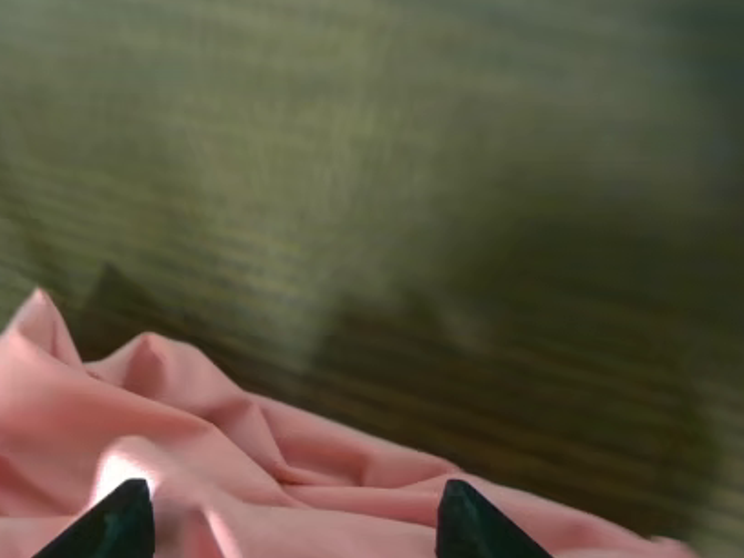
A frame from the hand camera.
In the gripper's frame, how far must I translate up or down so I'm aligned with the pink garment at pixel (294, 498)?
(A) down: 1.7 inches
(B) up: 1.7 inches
A
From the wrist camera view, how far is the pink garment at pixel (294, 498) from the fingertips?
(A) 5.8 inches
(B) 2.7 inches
B
